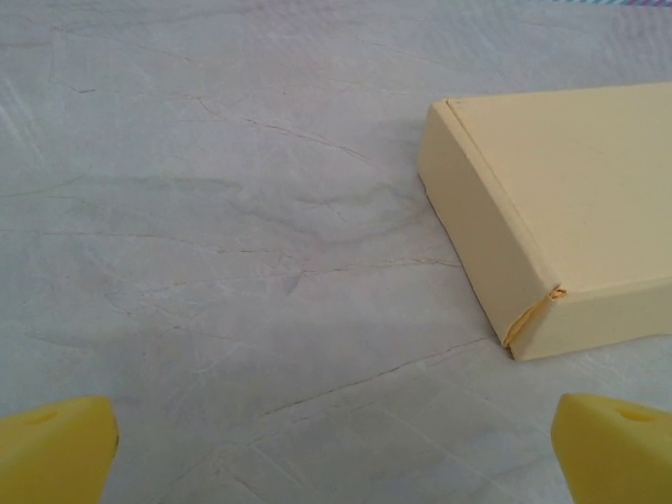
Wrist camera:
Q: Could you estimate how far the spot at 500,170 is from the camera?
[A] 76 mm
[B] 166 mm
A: B
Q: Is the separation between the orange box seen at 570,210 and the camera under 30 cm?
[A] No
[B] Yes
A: B
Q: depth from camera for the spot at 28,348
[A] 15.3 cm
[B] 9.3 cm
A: A
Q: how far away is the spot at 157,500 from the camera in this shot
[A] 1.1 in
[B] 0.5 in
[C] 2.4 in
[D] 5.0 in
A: D
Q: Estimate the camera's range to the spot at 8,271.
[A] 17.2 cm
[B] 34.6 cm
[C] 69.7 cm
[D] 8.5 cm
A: A
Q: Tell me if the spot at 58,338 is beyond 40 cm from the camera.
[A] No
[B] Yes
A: A
